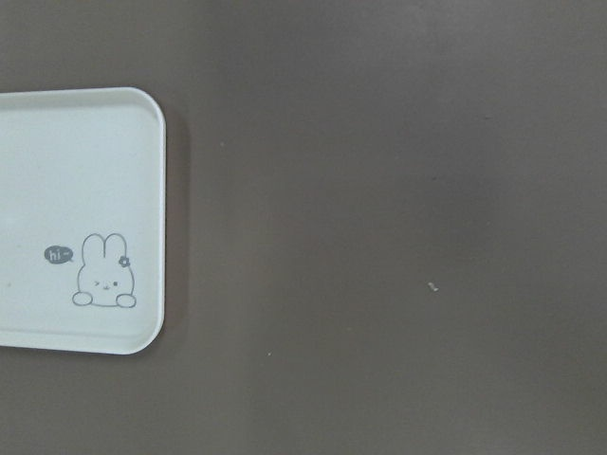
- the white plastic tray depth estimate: 38.0cm
